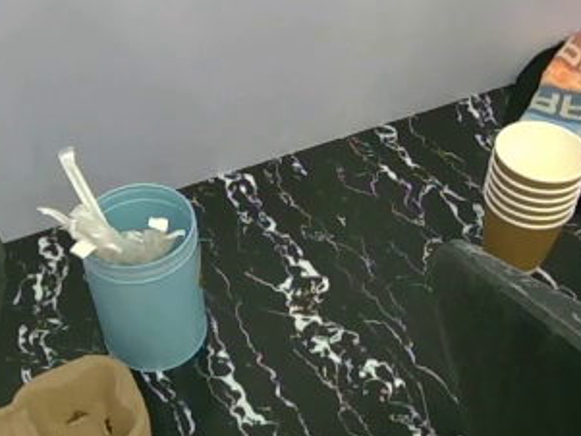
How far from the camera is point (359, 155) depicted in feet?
3.18

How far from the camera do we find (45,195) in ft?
2.74

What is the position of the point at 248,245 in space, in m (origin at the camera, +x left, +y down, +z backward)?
(0.049, 0.031, -0.858)

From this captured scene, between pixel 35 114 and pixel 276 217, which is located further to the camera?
pixel 276 217

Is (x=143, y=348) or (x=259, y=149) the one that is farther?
(x=259, y=149)

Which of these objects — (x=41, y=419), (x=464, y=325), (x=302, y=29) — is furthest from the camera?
(x=302, y=29)

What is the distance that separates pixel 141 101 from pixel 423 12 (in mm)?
360

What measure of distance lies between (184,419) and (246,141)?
0.35 m

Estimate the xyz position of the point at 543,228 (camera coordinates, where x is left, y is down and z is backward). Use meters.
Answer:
(-0.246, 0.009, -0.761)

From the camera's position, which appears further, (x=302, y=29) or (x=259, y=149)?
(x=259, y=149)

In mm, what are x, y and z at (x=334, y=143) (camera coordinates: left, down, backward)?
(-56, -97, -983)

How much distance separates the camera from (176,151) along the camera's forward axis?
88.1cm

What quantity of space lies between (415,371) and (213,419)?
0.20 metres

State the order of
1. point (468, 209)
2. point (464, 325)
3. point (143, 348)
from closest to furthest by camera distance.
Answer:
point (464, 325) < point (143, 348) < point (468, 209)

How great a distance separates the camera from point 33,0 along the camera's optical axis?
2.191 feet

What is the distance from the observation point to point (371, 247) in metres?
0.86

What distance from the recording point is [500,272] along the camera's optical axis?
0.412 feet

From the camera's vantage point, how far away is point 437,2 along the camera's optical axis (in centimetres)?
90.7

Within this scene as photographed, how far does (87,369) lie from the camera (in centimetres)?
66.2

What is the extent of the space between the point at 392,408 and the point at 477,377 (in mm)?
615

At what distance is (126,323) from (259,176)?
310 millimetres

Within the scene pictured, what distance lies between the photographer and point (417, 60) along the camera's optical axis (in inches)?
37.87

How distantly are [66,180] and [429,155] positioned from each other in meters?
0.45
